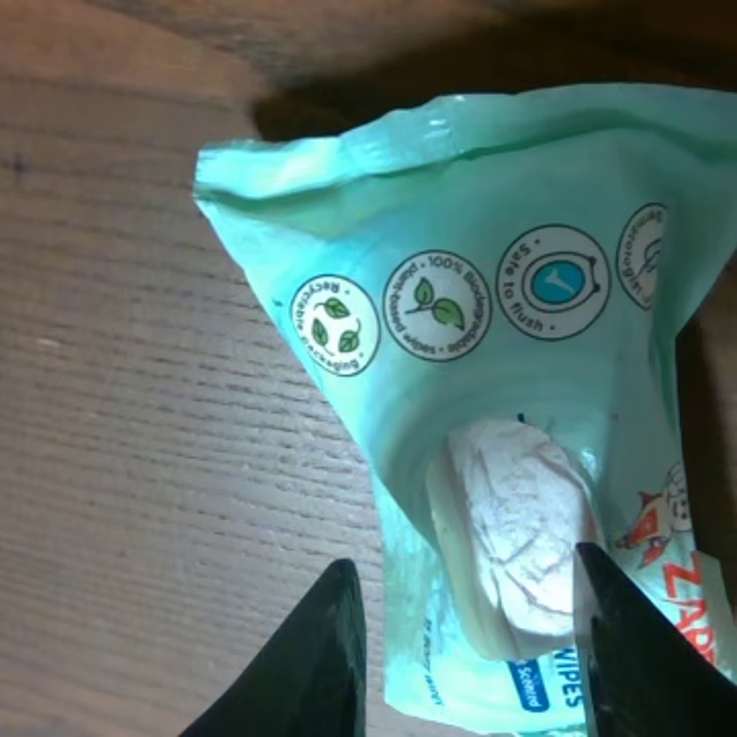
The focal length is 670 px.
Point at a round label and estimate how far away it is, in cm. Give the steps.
Position in the image: (439, 293)
Endpoints: (437, 252), (437, 359)
Size in pixels = 359 − 252 = 107 px
Real size ≈ 1.4 cm
Depth = focal length × real size / size in pixels = 670 × 1.4 / 107 = 8.8 cm
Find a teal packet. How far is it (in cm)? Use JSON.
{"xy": [484, 244], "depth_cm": 8.5}
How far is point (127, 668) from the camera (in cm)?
17.6
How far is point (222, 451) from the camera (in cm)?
14.1
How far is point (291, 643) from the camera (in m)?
0.07
